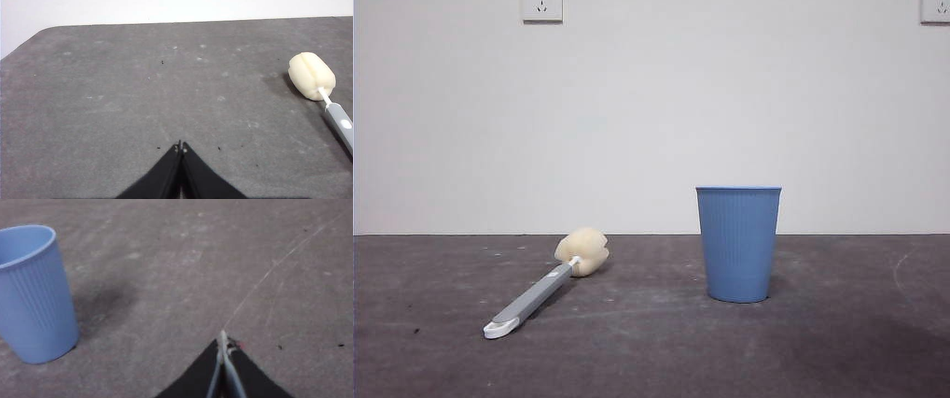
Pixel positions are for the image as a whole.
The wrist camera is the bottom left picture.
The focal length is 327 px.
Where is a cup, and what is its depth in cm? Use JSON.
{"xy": [25, 293], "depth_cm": 25.4}
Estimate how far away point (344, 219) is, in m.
0.504
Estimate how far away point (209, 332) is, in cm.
31.9
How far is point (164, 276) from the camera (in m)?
0.415
